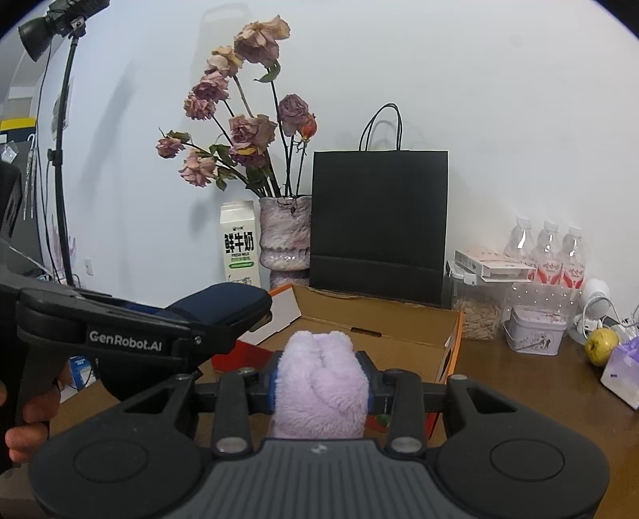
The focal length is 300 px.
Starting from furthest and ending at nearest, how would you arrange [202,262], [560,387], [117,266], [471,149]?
[117,266] > [202,262] > [471,149] > [560,387]

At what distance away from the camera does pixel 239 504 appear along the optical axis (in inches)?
1.53

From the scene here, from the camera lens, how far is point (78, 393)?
31.6 cm

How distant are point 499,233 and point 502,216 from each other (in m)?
0.036

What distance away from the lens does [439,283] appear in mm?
472

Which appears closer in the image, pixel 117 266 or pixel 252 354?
pixel 252 354

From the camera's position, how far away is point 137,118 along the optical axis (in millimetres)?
796

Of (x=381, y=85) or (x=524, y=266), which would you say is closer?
(x=524, y=266)

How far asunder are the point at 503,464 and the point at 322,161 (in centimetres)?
53.8

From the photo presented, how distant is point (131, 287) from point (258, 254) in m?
0.800

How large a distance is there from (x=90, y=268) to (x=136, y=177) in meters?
0.694

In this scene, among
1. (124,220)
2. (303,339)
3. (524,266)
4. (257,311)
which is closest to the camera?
(303,339)

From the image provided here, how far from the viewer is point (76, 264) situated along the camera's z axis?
1.278m

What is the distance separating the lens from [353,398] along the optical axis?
9.4 centimetres

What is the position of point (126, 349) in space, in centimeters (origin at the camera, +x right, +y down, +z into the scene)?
(-8.3, 2.6, 10.5)

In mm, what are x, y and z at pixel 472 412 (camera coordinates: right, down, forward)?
(40, 32, 66)

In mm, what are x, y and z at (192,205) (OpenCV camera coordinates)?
(-377, -244, 796)

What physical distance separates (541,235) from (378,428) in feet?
1.597

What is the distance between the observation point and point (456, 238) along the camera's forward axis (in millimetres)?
547

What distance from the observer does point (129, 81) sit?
763 millimetres

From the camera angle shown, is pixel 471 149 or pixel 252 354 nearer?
pixel 252 354

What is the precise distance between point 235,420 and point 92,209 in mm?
1501

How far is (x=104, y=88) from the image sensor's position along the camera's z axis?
2.719 ft
